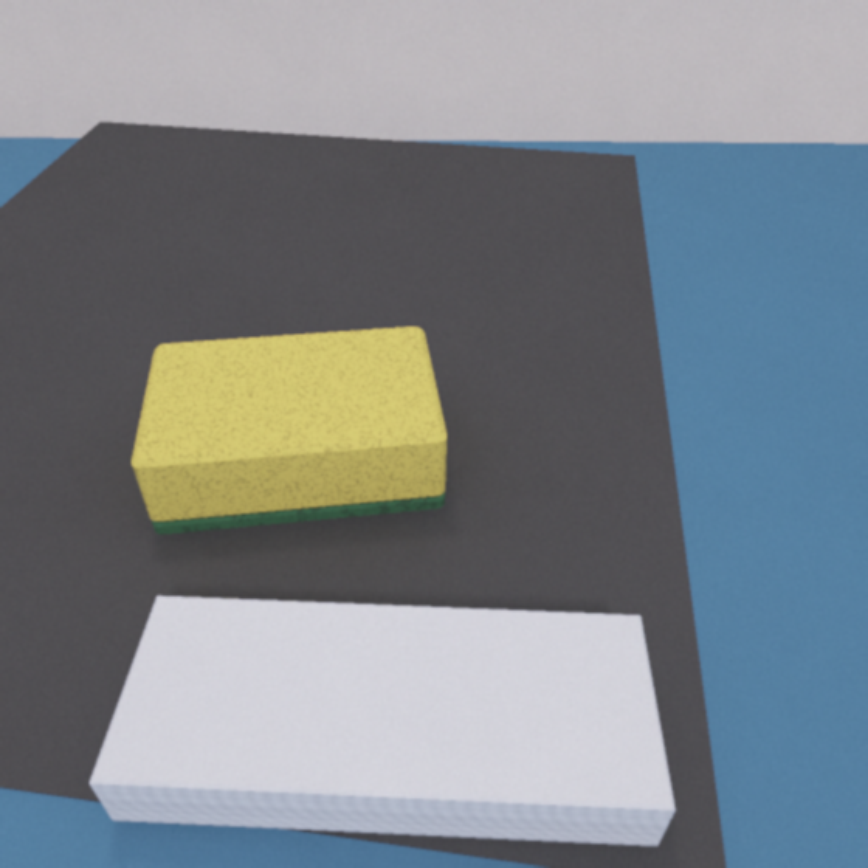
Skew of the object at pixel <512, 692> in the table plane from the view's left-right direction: 2°
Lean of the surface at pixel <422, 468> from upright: 0°
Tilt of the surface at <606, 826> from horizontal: 90°
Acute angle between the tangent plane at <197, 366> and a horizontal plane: 0°
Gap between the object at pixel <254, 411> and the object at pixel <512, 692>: 0.043 m
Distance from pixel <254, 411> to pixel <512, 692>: 0.129 m
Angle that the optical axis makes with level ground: 42°
